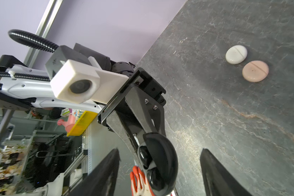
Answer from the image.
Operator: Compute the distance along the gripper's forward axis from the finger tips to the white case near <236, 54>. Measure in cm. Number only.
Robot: 26.0
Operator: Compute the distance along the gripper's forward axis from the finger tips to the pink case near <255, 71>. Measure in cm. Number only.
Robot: 20.3
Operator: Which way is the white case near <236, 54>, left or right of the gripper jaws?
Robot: right
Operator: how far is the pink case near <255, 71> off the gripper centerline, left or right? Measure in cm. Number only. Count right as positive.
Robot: 22.8
